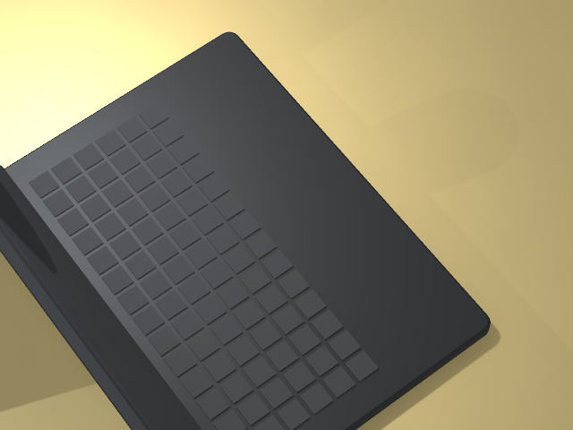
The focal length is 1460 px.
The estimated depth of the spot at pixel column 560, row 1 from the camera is 112.8 centimeters.
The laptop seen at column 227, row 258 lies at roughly 101.5 centimeters from the camera.
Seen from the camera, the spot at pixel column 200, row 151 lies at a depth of 105.7 centimeters.
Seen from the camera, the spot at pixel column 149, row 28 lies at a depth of 112.3 centimeters.
